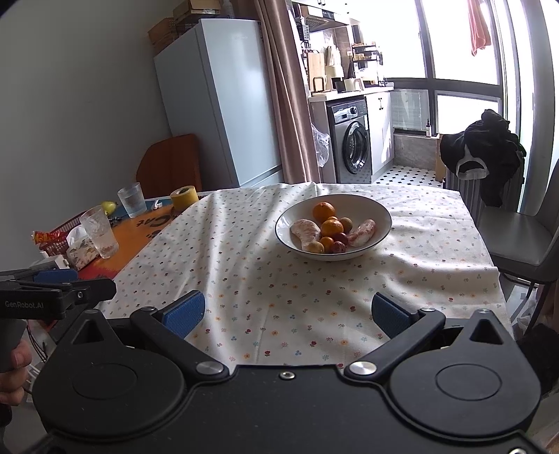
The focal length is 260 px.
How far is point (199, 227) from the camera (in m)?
0.604
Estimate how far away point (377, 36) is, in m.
2.152
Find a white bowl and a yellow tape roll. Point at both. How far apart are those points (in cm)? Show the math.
White bowl: pixel (360, 209), depth ≈ 49.9 cm
Yellow tape roll: pixel (183, 197), depth ≈ 70.6 cm
Gap in the image plane ≈ 44.4 cm
Depth gap = 70.6 - 49.9 = 20.7 cm
Distance = √(gap in the image plane² + depth gap²) = √(44.4² + 20.7²) = 49.0 cm
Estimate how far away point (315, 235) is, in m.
0.447
